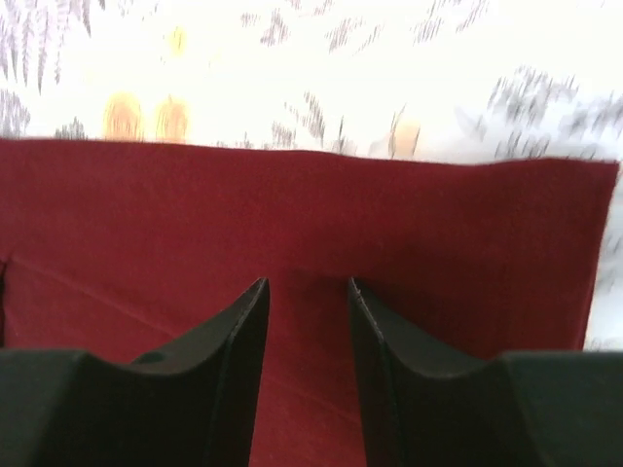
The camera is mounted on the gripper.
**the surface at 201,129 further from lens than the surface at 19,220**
no

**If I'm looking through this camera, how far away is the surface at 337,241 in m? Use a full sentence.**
Along the camera's viewing axis, the surface at 337,241 is 0.15 metres out.

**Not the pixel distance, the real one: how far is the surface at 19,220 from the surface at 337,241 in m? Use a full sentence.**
The 3D distance between the surface at 19,220 and the surface at 337,241 comes to 0.26 metres.

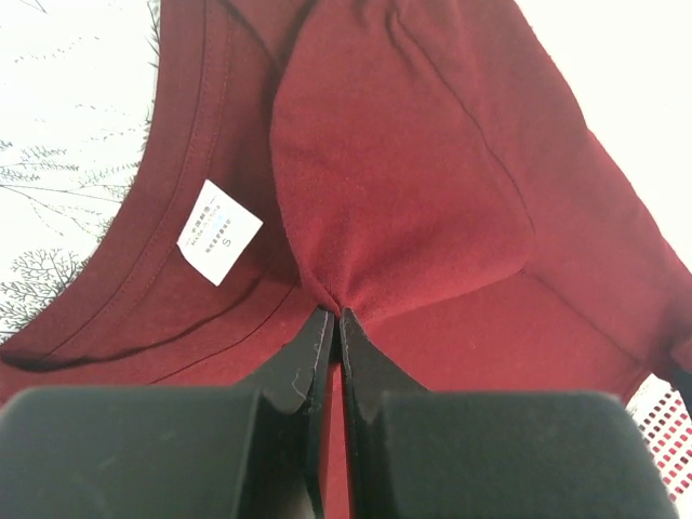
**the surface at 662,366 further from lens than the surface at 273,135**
yes

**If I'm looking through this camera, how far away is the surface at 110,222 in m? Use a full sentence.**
Along the camera's viewing axis, the surface at 110,222 is 0.17 metres out.

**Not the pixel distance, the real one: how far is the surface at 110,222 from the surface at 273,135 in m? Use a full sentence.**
The 3D distance between the surface at 110,222 and the surface at 273,135 comes to 0.07 metres.

